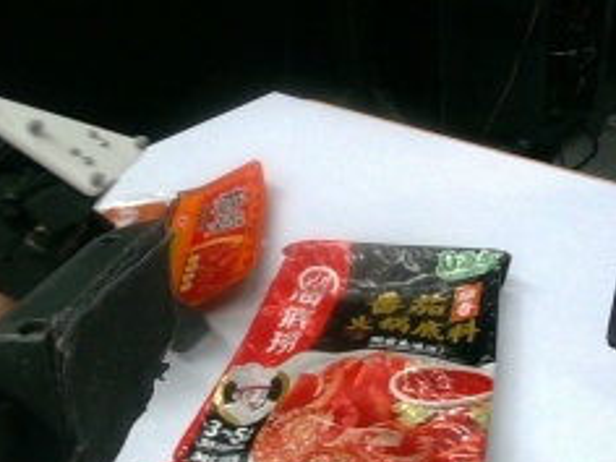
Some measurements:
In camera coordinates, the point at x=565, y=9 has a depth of 1.67 metres.
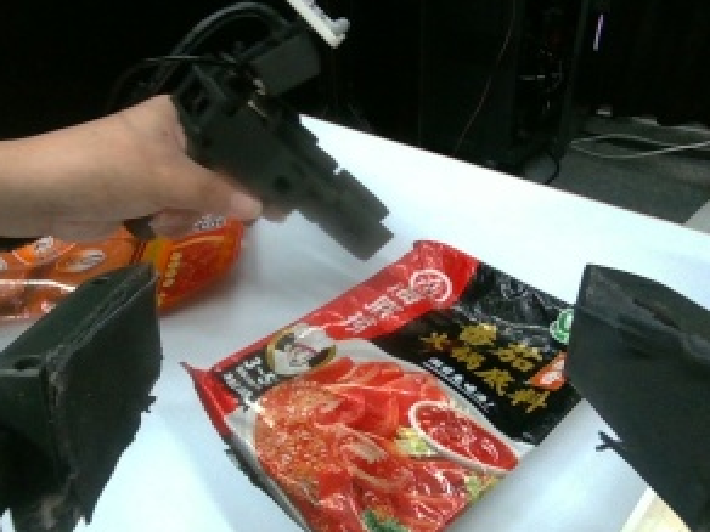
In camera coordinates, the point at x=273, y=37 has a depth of 0.25 metres.
